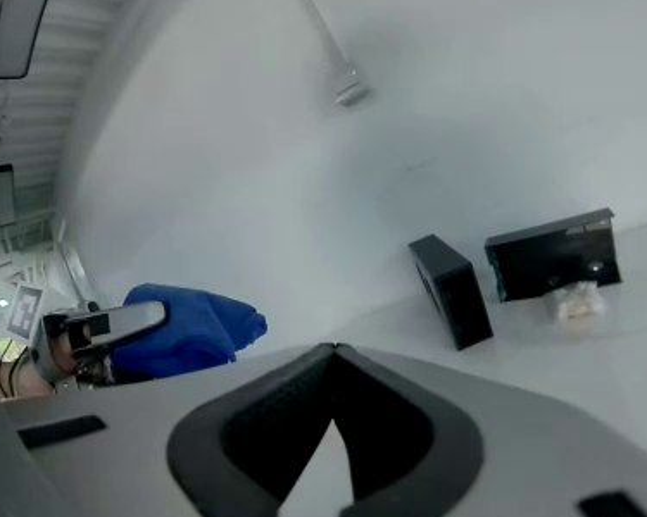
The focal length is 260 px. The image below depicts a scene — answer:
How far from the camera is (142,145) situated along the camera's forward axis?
1.02m

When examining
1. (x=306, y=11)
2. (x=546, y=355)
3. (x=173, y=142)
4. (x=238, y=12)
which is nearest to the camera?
(x=546, y=355)

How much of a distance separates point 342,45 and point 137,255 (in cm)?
150.9

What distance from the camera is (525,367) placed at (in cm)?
31.2

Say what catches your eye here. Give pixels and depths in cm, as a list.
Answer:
- cloth [180, 324]: 22.4 cm

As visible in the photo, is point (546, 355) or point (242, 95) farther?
point (242, 95)

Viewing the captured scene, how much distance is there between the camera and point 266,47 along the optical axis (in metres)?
0.61

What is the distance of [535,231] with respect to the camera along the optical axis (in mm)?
389

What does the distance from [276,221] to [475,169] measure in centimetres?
58.0

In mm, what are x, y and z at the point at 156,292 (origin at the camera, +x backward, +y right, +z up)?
(-249, -173, -39)

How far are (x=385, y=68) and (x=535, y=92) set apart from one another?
13.89 inches

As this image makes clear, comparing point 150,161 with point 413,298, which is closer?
point 413,298

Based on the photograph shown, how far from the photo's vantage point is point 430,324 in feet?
1.76

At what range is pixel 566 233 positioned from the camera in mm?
349

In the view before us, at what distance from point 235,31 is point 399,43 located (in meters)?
0.54

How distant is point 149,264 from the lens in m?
1.31

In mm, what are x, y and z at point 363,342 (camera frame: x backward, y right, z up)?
(-610, 92, -199)

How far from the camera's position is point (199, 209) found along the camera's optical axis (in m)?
0.96
